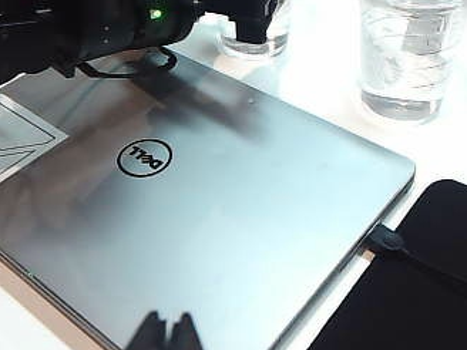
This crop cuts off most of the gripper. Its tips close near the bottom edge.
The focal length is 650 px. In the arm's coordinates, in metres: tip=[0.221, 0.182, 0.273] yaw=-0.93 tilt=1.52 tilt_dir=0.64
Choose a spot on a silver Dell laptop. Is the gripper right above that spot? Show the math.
Silver Dell laptop: pixel (175, 191)
Spot straight below the gripper: below the picture
Offset right in the picture ≈ -0.040 m
Offset up in the picture ≈ 0.269 m
Picture right, in the arm's axes = (cos(yaw), sin(yaw)) = (cos(-0.93), sin(-0.93)) = (0.598, -0.802)
Picture up, in the arm's axes = (-sin(yaw), cos(yaw)) = (0.802, 0.598)
Move = offset right * picture right + offset up * picture up = -0.040 * (0.598, -0.802) + 0.269 * (0.802, 0.598) = (0.192, 0.193) m
Goal = tip + move = (0.221, 0.182) + (0.192, 0.193) = (0.413, 0.375) m
Length of the move = sqrt(0.192^2 + 0.193^2) = 0.272 m
Lined up (within 0.02 m)? 0.272 >= 0.02, so no
